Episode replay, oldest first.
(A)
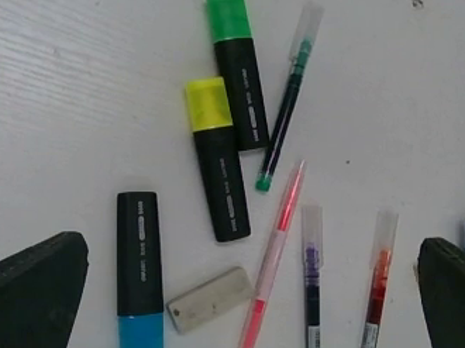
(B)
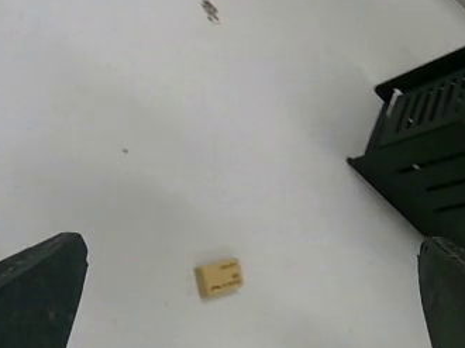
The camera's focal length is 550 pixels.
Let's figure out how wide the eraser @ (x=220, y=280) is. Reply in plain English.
The estimated width of the eraser @ (x=220, y=280) is 34 mm.
